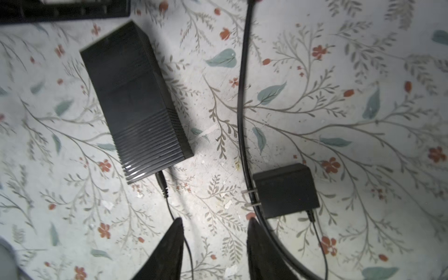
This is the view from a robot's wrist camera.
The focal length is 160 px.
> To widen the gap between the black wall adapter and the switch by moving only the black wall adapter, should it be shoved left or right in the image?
Right
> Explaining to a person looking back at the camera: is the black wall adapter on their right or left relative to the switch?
Left
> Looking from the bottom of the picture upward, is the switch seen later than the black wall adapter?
Yes
